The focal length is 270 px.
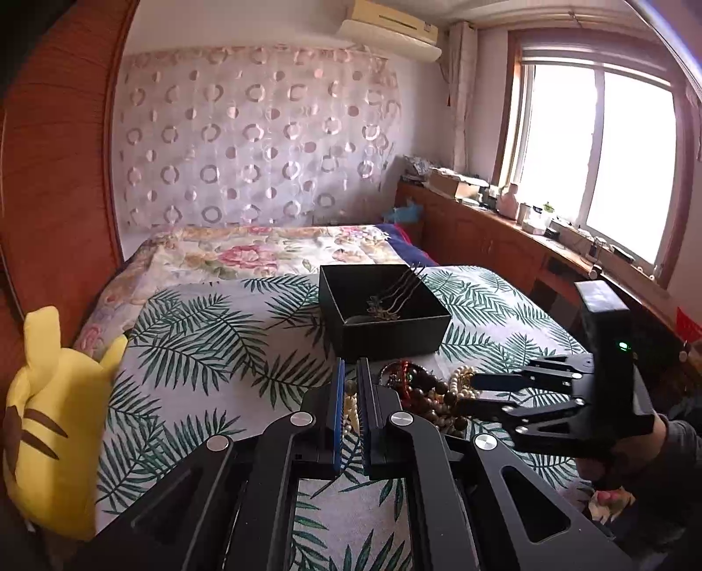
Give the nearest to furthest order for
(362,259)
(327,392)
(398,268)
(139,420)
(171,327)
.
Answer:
(327,392) → (139,420) → (171,327) → (398,268) → (362,259)

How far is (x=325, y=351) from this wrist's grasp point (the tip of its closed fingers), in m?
0.17

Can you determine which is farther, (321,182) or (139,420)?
(321,182)

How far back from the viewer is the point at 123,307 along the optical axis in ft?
2.00

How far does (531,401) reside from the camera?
254 mm

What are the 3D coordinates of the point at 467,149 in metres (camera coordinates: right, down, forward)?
(1.000, -1.278, 1.897)

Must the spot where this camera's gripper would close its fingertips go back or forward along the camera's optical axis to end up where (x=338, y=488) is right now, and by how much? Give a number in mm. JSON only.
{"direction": "forward", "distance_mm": 40}

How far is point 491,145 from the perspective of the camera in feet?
5.51

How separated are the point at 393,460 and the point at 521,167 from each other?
2.30 meters

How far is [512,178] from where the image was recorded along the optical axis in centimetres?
169.3

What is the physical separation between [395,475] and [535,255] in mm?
1508

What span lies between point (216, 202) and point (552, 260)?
2237 millimetres

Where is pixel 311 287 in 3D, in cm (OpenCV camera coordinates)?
(-5.9, -1.8, 41.2)

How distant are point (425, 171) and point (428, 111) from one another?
63.9 centimetres

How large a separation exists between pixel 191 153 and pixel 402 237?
5.328ft

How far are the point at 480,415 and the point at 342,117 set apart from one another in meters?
2.20

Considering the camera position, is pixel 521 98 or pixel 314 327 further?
pixel 521 98

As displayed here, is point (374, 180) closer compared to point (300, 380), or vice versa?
point (300, 380)

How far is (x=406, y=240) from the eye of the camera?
154.5 centimetres

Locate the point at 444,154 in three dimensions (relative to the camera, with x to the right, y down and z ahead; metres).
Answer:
(0.829, -1.274, 2.032)

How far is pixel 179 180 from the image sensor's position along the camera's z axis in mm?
1576

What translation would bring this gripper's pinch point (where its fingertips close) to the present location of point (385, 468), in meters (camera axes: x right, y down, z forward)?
(0.010, 0.013, -0.065)

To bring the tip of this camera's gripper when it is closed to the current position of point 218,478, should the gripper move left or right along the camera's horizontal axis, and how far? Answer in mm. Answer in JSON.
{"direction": "left", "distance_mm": 33}

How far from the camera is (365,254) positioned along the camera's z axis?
1278mm

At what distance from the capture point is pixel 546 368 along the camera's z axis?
207 mm

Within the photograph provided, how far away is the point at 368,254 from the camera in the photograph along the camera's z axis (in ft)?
4.17

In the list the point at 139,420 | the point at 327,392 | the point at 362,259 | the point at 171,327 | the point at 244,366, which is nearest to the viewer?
the point at 327,392
